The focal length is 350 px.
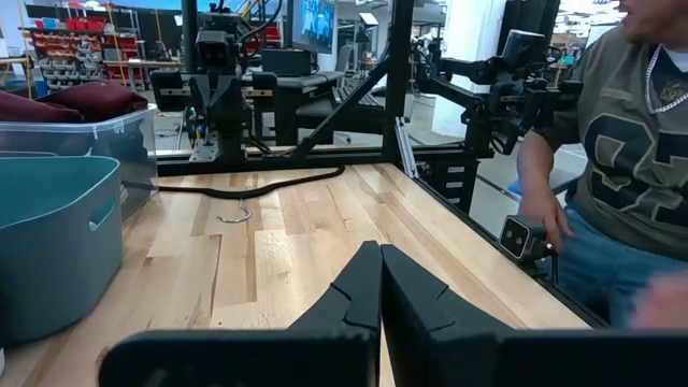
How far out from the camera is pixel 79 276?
0.316 m

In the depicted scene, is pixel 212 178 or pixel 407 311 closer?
pixel 407 311

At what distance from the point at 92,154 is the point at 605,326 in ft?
2.133

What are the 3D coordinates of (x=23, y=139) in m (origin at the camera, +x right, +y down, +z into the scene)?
(-0.423, -0.074, 0.450)

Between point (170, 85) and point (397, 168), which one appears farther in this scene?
point (397, 168)

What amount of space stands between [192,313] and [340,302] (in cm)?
34.6

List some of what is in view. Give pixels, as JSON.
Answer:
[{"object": "person", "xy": [634, 161]}]

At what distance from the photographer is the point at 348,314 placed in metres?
0.063

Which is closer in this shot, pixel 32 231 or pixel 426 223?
pixel 32 231

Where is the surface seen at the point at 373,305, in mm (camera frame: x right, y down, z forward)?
(5, 21, 67)

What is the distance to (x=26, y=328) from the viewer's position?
0.986ft

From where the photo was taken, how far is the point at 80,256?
311mm

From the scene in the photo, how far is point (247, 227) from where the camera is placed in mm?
523

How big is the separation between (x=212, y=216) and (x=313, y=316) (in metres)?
0.530

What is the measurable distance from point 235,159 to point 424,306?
71.8 centimetres

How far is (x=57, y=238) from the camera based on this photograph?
0.284 metres

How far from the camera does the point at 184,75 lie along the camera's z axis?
54.3 centimetres

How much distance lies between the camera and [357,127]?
0.883m
